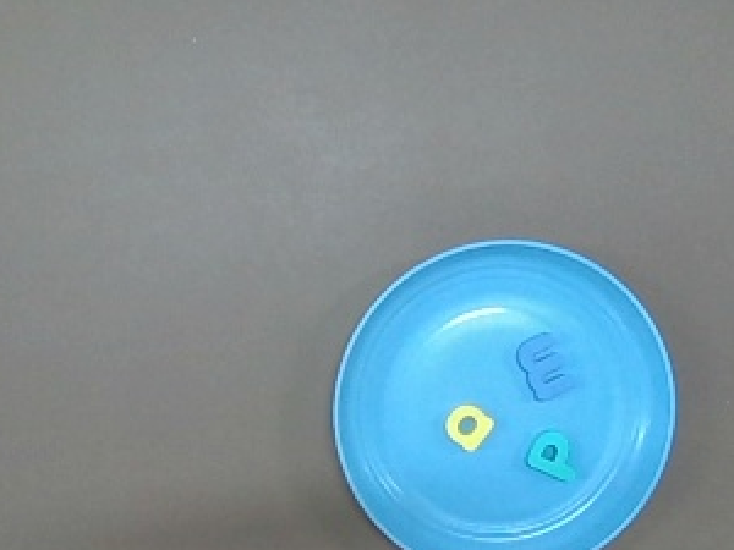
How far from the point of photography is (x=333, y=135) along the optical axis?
1.865ft

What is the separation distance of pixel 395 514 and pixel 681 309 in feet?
0.692

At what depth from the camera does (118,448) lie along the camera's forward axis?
55.8 centimetres

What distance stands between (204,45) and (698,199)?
30.4 cm

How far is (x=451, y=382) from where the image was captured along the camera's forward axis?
0.560 m

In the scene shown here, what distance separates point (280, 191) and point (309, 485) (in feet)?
0.577

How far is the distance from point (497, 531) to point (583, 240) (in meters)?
0.181

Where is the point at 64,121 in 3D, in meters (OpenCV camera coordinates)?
(-0.177, -0.089, 0.561)

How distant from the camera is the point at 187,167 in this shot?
0.564m

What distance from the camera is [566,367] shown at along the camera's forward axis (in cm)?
56.3

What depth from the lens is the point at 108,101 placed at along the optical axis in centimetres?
56.3

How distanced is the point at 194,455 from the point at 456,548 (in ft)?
0.545

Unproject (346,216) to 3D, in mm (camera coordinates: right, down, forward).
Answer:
(-13, -33, 568)

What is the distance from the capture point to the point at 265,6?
568 millimetres

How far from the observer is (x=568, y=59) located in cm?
57.5

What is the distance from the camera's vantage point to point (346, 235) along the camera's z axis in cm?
56.7

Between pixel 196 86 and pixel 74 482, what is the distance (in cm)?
24.6

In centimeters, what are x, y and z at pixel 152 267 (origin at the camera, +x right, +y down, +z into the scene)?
(-12.7, -0.3, 56.2)
